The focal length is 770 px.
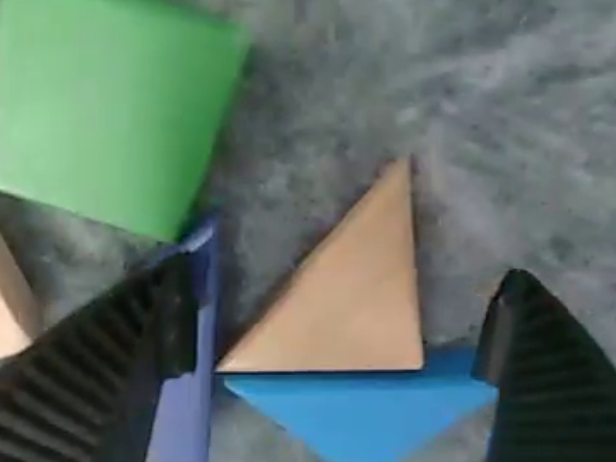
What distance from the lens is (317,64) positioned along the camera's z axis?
11.9 centimetres

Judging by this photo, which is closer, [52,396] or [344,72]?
[52,396]

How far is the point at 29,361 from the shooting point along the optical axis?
0.097m

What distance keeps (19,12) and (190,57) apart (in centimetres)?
2.5

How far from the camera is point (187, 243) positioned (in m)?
0.129

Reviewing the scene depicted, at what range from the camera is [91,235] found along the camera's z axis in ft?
0.431

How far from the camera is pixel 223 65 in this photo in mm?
112

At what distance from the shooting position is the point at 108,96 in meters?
0.113

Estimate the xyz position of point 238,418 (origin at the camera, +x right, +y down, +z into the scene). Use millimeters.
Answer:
(-13, 35, 150)

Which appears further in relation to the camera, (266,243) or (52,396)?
(266,243)

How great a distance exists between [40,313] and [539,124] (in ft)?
0.295

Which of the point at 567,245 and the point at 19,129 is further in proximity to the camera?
the point at 567,245

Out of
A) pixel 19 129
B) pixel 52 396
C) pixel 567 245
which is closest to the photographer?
pixel 52 396

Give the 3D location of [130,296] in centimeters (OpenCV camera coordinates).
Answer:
(-2.5, 1.0, 11.2)

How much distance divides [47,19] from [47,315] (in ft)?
0.185

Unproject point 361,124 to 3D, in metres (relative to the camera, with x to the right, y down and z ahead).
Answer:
(0.009, -0.017, 0.124)

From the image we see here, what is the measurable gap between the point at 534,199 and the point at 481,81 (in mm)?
23

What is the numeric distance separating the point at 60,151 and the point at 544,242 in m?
0.080

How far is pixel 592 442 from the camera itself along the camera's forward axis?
0.095 m

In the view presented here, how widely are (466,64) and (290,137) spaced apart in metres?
0.029

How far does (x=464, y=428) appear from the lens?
15.2cm

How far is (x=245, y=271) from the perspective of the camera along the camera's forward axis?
0.136 m

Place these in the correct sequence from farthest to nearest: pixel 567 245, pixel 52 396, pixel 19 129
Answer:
pixel 567 245, pixel 19 129, pixel 52 396
